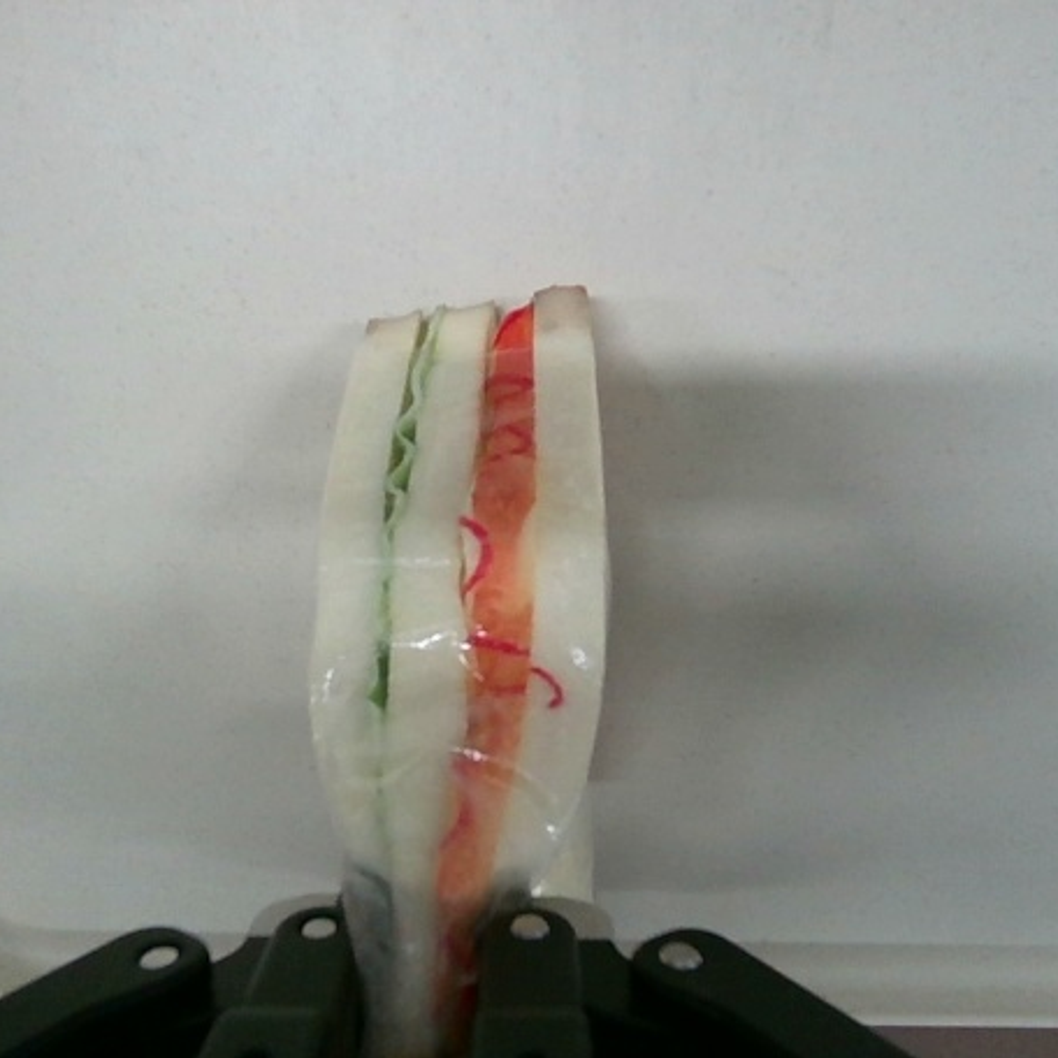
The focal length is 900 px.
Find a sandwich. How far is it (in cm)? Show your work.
Pixel: (462, 660)
Opposite edges: (312, 670), (602, 686)
Span in the image = √((602 - 312)² + (686 - 670)²) = 290 px
Physical span ≈ 4.5 cm
Distance from the camera = focal length · physical span / span in the image = 900 · 4.5 / 290 = 14.0 cm
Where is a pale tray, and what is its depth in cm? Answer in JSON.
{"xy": [931, 351], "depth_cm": 19.5}
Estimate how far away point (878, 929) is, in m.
0.250
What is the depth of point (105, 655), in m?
0.228
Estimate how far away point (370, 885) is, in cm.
12.7
